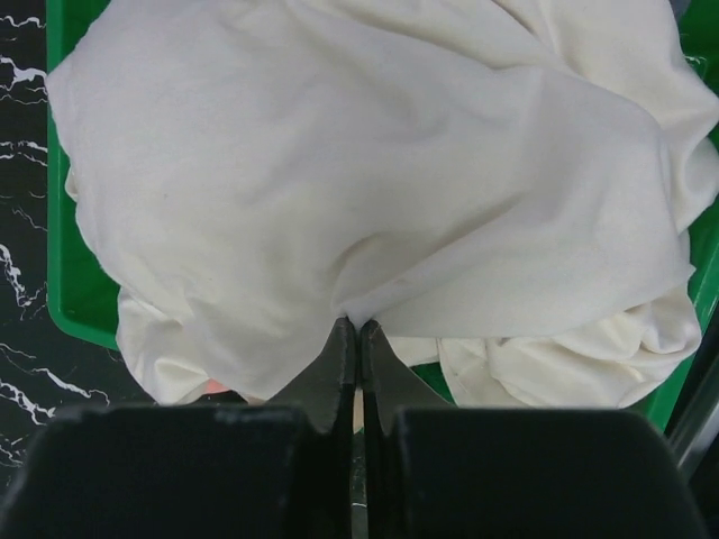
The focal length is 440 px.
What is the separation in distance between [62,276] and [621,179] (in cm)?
31.8

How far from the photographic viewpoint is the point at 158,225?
176mm

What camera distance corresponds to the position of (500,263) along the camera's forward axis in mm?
149

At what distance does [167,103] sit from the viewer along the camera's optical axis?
172mm

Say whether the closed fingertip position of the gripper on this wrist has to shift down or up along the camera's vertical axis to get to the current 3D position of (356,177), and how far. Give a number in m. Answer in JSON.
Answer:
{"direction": "up", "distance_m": 0.054}

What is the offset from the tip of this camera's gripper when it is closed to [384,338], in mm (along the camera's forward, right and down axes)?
(-23, 8, -1)

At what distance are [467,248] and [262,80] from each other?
0.099 m

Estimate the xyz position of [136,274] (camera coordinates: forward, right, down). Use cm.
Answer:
(18.9, -9.8, 0.0)

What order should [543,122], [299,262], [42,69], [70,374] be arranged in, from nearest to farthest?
1. [543,122]
2. [299,262]
3. [42,69]
4. [70,374]

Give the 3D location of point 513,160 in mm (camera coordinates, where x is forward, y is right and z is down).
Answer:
(149, 51, -39)

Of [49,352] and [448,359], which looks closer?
[448,359]

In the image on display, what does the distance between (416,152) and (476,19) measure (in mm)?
55

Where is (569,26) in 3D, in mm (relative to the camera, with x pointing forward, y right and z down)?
(165, 78, -94)

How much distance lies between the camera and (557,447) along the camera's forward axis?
32 millimetres

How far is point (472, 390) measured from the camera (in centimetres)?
18.7

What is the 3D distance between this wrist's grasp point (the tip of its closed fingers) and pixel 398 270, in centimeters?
2.7

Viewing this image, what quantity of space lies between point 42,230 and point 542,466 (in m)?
0.434

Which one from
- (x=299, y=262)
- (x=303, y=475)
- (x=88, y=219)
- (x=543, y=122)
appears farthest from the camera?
(x=88, y=219)

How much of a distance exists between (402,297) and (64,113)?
0.550 ft

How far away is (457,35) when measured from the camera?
15.8 cm

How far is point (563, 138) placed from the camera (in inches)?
5.76

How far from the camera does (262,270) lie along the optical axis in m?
0.173

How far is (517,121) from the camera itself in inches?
5.83

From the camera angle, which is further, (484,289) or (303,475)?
(484,289)

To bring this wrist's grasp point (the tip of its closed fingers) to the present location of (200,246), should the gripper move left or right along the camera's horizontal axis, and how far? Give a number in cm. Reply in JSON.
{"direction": "left", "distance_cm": 6.4}

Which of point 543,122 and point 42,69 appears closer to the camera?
point 543,122
